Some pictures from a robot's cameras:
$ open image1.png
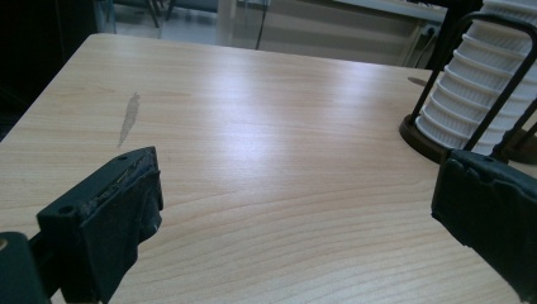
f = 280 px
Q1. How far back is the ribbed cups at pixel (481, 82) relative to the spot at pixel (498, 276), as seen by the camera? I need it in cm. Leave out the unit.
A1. 7.1

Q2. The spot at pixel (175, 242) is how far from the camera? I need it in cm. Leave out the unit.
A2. 14.7

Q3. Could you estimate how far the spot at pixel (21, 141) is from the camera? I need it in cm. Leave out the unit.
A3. 18.7

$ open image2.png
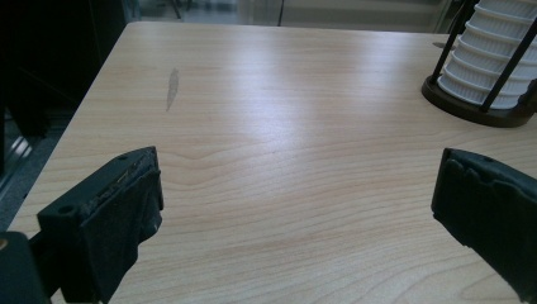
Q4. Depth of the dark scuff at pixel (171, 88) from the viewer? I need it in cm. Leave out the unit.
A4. 26.8

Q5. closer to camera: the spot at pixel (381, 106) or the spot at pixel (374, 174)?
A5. spot at pixel (374, 174)

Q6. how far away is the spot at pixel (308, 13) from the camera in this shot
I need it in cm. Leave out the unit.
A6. 151.9

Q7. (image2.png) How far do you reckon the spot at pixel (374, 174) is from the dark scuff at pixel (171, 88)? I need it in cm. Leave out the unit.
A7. 20.0

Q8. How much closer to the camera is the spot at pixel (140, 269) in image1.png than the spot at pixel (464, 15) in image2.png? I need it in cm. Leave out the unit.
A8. 14.2

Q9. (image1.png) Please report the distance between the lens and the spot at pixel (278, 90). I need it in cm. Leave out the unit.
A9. 34.7

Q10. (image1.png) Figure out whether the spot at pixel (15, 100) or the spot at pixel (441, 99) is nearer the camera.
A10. spot at pixel (441, 99)

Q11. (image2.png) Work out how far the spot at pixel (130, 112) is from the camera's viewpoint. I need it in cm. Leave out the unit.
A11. 22.9

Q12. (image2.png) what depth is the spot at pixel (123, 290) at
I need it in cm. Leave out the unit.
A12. 11.9

